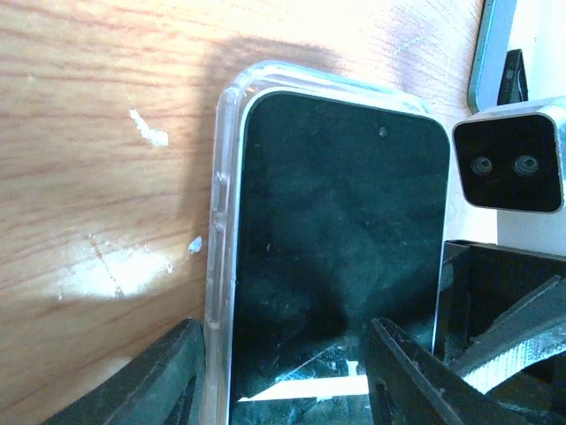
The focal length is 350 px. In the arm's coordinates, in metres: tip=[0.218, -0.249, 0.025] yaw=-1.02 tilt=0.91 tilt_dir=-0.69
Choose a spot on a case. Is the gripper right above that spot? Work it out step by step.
Case: pixel (266, 77)
Spot straight below the gripper: (272, 334)
Gap right in the picture ≈ 0.013 m
Gap up in the picture ≈ 0.073 m
Picture right, in the arm's axes = (cos(yaw), sin(yaw)) = (cos(-1.02), sin(-1.02)) = (0.523, -0.852)
Picture up, in the arm's axes = (-sin(yaw), cos(yaw)) = (0.852, 0.523)
Move = gap right * picture right + gap up * picture up = 0.013 * (0.523, -0.852) + 0.073 * (0.852, 0.523) = (0.069, 0.027) m
New position = tip + move = (0.218, -0.249) + (0.069, 0.027) = (0.287, -0.222) m
Length of the move = sqrt(0.069^2 + 0.027^2) = 0.074 m
Lined up (within 0.02 m)? 0.074 >= 0.02, so no
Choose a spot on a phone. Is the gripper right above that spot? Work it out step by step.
Phone: pixel (340, 195)
Spot straight below the gripper: (272, 334)
Gap right in the picture ≈ 0.024 m
Gap up in the picture ≈ 0.038 m
Picture right, in the arm's axes = (cos(yaw), sin(yaw)) = (cos(-1.02), sin(-1.02)) = (0.523, -0.852)
Picture up, in the arm's axes = (-sin(yaw), cos(yaw)) = (0.852, 0.523)
Move = gap right * picture right + gap up * picture up = 0.024 * (0.523, -0.852) + 0.038 * (0.852, 0.523) = (0.045, -0.001) m
New position = tip + move = (0.218, -0.249) + (0.045, -0.001) = (0.263, -0.250) m
Length of the move = sqrt(0.045^2 + (-0.001)^2) = 0.045 m
Lined up (within 0.02 m)? 0.045 >= 0.02, so no
